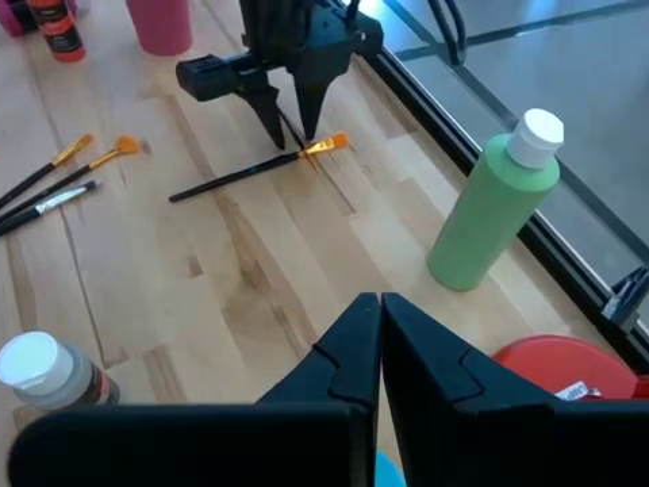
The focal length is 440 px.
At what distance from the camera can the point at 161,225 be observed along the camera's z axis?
383mm

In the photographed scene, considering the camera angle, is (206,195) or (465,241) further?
(206,195)

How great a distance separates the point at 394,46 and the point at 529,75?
0.640 meters

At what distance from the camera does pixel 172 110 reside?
1.512 ft

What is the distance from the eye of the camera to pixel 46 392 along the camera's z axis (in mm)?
224

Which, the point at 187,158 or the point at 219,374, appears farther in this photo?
the point at 187,158

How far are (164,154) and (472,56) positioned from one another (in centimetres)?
197.1

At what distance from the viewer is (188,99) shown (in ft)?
1.549

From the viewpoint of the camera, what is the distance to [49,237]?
14.51 inches

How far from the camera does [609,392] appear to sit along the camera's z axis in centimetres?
30.3

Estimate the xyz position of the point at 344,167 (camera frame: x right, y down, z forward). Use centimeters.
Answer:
(2.0, -7.6, 43.7)

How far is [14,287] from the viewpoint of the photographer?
0.343m

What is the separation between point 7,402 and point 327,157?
1.047 feet

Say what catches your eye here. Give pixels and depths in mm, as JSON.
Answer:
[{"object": "green bottle", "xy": [491, 209], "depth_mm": 283}]

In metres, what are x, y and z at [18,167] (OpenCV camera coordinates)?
(-0.274, -0.068, 0.405)

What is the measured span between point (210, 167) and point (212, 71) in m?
0.098

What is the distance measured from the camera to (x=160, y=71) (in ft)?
1.616

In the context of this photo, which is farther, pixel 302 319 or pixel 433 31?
pixel 433 31
